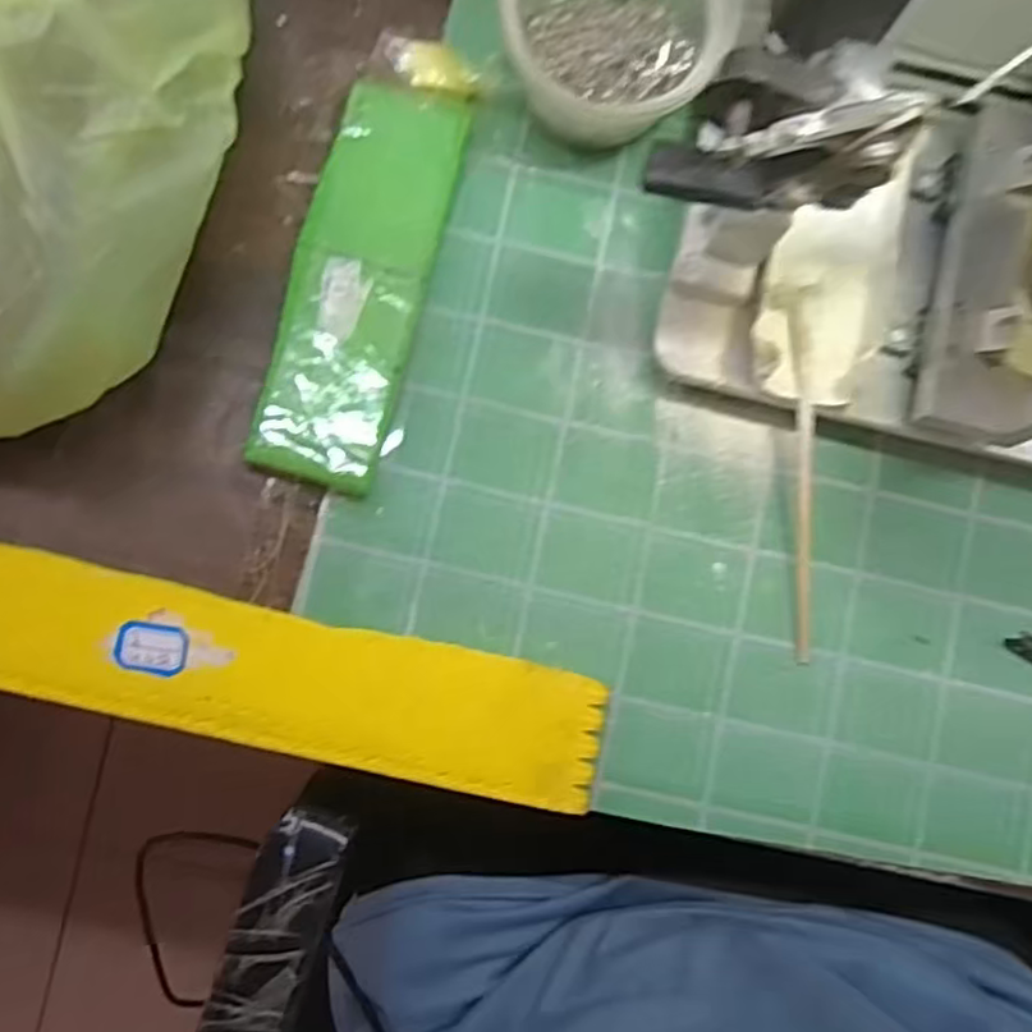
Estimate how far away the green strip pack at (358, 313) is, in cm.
37.0
